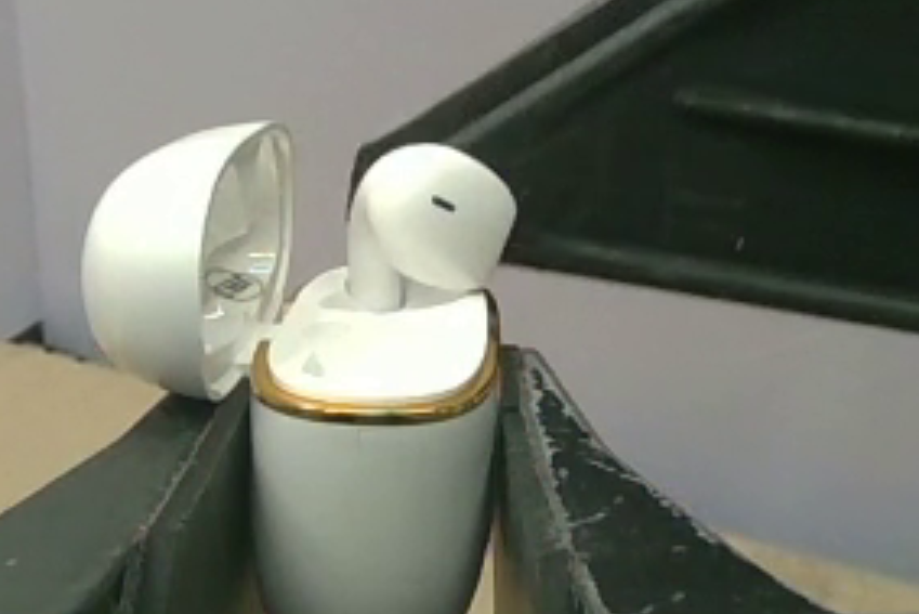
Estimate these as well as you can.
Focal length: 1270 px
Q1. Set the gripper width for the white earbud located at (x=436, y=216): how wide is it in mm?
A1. Approx. 18 mm

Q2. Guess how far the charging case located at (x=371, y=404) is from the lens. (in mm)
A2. Approx. 110 mm

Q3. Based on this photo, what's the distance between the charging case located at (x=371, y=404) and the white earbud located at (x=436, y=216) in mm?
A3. Approx. 30 mm

